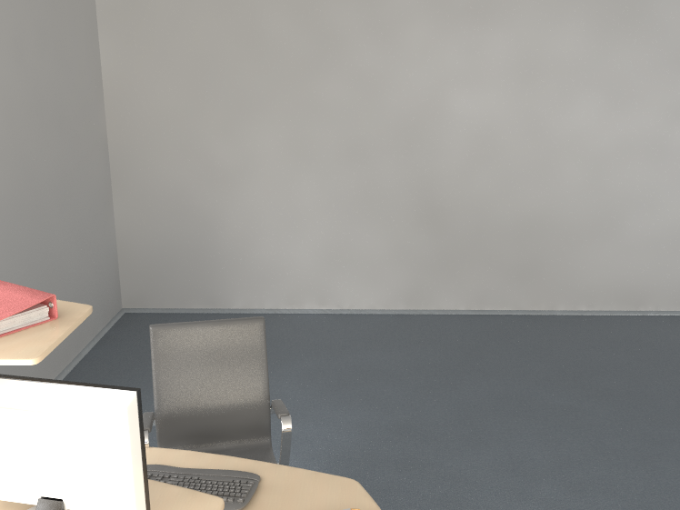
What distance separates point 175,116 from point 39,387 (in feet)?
14.5

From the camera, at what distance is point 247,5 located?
20.2 feet

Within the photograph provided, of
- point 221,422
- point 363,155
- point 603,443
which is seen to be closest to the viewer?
point 221,422

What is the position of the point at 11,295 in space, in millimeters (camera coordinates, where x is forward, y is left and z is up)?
(2271, 903, -113)

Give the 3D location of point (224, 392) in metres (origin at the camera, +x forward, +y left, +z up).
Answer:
(3.47, 0.49, -0.59)

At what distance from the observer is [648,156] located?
248 inches

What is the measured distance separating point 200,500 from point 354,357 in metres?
3.41

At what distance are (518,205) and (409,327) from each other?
1.32 meters

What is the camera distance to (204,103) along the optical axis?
636 cm

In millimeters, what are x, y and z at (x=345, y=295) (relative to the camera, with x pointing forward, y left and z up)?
(6718, -51, -341)

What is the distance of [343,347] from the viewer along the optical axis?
599cm

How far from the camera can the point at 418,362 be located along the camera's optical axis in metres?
5.70

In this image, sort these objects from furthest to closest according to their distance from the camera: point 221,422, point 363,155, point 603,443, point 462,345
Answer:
1. point 363,155
2. point 462,345
3. point 603,443
4. point 221,422

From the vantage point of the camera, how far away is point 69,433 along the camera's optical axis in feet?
7.31

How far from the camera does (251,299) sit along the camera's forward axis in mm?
6766

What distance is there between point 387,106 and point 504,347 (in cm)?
206

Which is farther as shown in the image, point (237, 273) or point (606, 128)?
point (237, 273)

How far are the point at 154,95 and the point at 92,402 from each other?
454 centimetres

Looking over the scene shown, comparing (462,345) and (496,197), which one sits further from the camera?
(496,197)

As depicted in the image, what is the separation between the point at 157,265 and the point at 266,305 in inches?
37.5

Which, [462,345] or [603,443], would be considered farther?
[462,345]

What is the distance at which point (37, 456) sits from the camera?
7.47 ft

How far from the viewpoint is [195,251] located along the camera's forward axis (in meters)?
6.68
